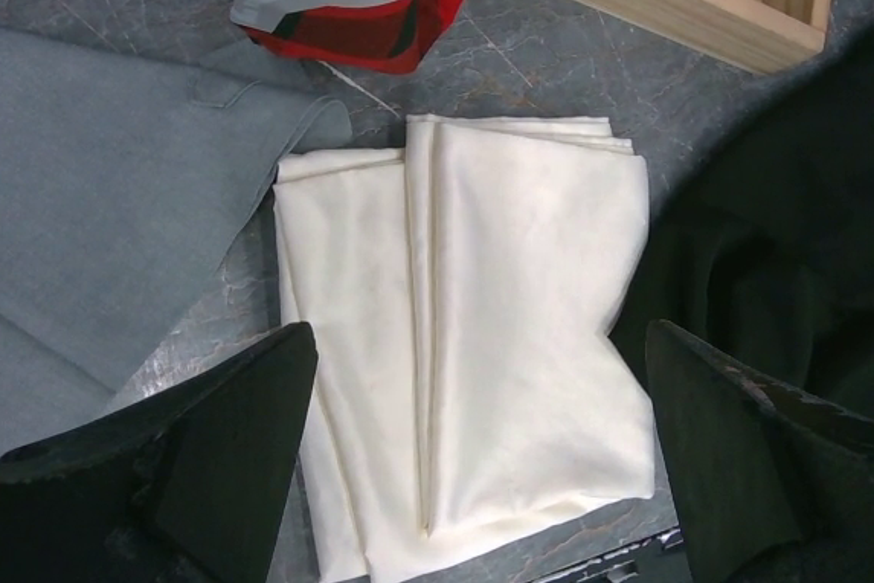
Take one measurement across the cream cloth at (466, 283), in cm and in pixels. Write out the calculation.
Physical size ≈ 24.5 cm
Opposite edges: (456, 122), (485, 552)
Size in pixels = √((485 - 456)² + (552 - 122)²) = 431 px
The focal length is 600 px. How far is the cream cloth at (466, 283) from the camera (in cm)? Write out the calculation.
Depth = focal length · physical size / size in pixels = 600 · 24.5 / 431 = 34.1 cm
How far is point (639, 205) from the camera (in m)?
0.38
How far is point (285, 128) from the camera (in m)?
0.29
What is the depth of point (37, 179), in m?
0.27
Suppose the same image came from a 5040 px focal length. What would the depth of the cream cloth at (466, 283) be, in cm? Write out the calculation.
Depth = focal length · physical size / size in pixels = 5040 · 24.5 / 431 = 286.5 cm
